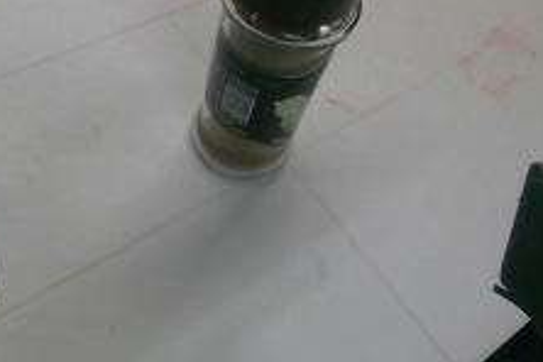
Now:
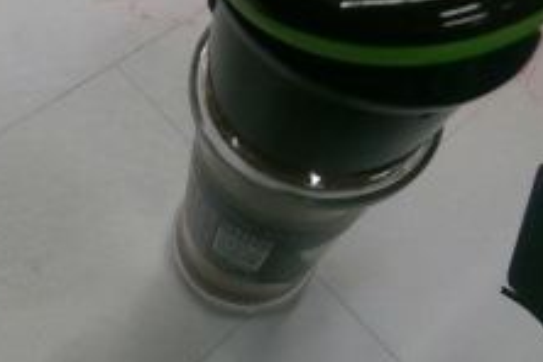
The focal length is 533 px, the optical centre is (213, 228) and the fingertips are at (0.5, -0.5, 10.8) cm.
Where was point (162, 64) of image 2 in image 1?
[200, 19]
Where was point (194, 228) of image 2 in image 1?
[211, 98]
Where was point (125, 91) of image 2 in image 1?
[172, 33]
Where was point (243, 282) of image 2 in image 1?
[238, 138]
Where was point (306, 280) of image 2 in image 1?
[285, 157]
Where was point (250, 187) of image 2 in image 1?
[247, 38]
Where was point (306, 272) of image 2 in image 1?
[285, 145]
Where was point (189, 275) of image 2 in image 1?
[202, 145]
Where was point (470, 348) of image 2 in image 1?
[395, 228]
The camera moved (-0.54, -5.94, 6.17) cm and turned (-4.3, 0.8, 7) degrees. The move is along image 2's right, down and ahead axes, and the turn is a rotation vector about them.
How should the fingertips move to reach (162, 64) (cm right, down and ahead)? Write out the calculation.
Match in image 1: (200, 19)
Lens distortion: small
Corrected for the turn = (200, 19) rotated by (4.3, -0.8, -7) degrees = (163, -25)
Shift in y = -25 - 64 = -89 px
Pixels from centre = -25 - 228 = -253 px
Depth = (focal length × move down - pixels from centre × move ahead) / shift = (533 × (-5.94) - (-253) × 6.17) / (-89) = (-3166.02 - (-1561.01)) / (-89) = -1605.01 / (-89) = 18.0 cm
Right of the camera = (x - centre x) × depth / focal length = (162 - 213) × 18.0 / 533 = -1.7 cm
Down from the camera = (y - centre y) × depth / focal length = (64 - 228) × 18.0 / 533 = -5.5 cm
From the fingertips = (right, down, depth) - fingertips = (-1.7, -5.5, 18.0) - (0.5, -0.5, 10.8) = (-2.2, -5.0, 7.2) cm
Is that point where the fingertips would close? no
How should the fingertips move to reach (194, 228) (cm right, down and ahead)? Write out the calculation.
Match in image 1: (211, 98)
Lens distortion: small
Corrected for the turn = (211, 98) rotated by (4.3, -0.8, -7) degrees = (185, 57)
Shift in y = 57 - 228 = -171 px
Pixels from centre = 57 - 228 = -171 px
Depth = (focal length × move down - pixels from centre × move ahead) / shift = (533 × (-5.94) - (-171) × 6.17) / (-171) = (-3166.02 - (-1055.07)) / (-171) = -2110.95 / (-171) = 12.3 cm
Right of the camera = (x - centre x) × depth / focal length = (194 - 213) × 12.3 / 533 = -0.4 cm
Down from the camera = (y - centre y) × depth / focal length = (228 - 228) × 12.3 / 533 = 0.0 cm
From the fingertips = (right, down, depth) - fingertips = (-0.4, 0.0, 12.3) - (0.5, -0.5, 10.8) = (-0.9, 0.5, 1.5) cm
Is that point where the fingertips would close? maybe
